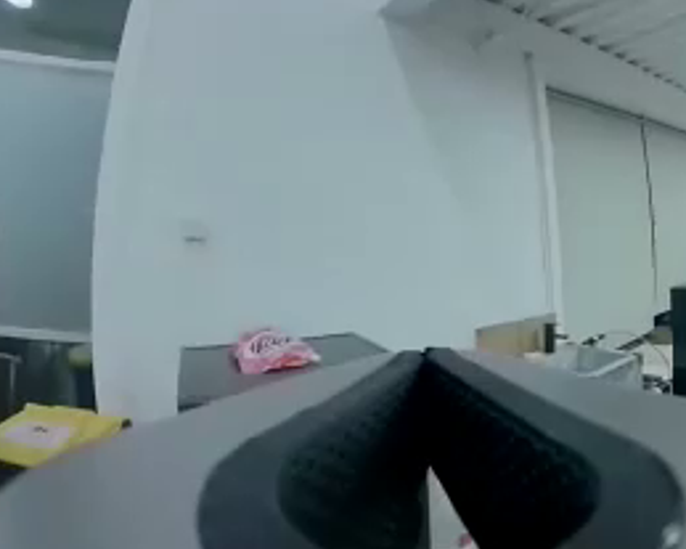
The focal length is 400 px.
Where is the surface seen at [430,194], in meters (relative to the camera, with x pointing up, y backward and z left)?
(0.382, -1.917, -0.429)

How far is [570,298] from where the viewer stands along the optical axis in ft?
8.40

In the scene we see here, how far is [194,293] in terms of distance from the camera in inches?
62.12

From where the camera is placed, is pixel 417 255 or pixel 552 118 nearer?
pixel 417 255

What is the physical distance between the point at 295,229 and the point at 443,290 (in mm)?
801

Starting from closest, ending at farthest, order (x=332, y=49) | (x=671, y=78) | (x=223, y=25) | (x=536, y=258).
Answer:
(x=223, y=25) < (x=332, y=49) < (x=536, y=258) < (x=671, y=78)

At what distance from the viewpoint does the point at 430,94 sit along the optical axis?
187.4 centimetres

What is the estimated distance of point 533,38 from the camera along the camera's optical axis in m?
2.04

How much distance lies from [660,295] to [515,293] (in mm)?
2157

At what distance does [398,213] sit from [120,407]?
140.7cm

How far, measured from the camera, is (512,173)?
2.11m

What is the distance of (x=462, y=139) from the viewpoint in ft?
6.46

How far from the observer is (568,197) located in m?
2.52

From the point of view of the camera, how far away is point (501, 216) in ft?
6.89

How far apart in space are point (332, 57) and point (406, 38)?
45.7cm

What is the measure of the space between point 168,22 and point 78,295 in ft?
4.06

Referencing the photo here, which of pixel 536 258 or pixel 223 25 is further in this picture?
pixel 536 258

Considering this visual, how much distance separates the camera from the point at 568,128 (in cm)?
250.8

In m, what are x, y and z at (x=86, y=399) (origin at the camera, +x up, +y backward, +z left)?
(-0.606, -1.751, 1.140)

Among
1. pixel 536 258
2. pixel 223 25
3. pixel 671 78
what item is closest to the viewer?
pixel 223 25

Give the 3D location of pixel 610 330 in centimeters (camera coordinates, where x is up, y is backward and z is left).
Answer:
(-54.7, -277.2, -202.1)

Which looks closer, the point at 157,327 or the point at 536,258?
the point at 157,327

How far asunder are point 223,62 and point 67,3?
101.1 centimetres
